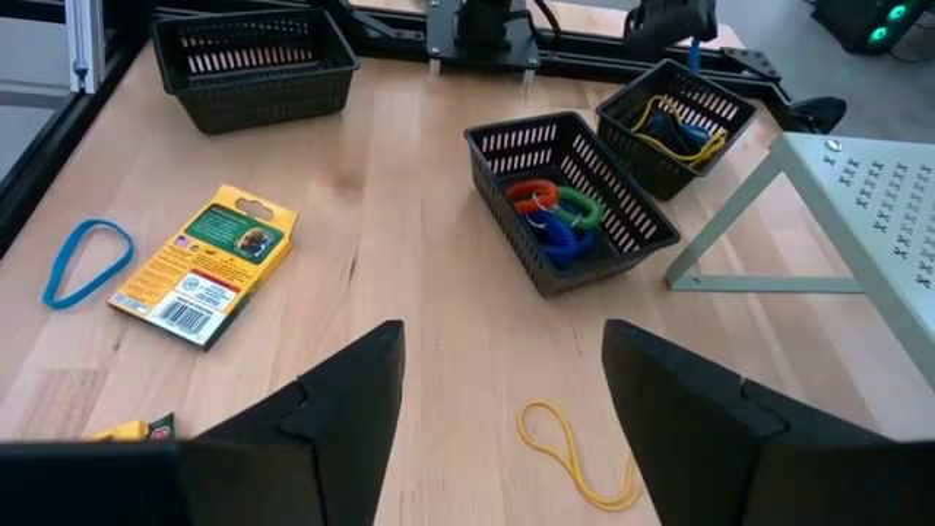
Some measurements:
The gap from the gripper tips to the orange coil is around 30 centimetres.
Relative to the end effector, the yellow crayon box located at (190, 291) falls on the left.
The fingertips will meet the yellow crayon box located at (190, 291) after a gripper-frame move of 19 centimetres to the left, 7 centimetres down and 19 centimetres forward.
